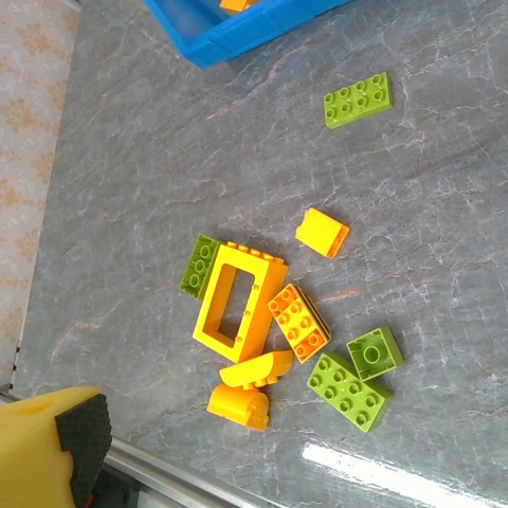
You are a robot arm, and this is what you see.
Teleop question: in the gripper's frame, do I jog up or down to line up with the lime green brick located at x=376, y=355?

Down

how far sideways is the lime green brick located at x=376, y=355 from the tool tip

Right by 5.1 cm

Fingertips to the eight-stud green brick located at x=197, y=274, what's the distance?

35.8 cm

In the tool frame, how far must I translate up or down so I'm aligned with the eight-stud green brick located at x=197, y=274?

Down by 13.9 cm

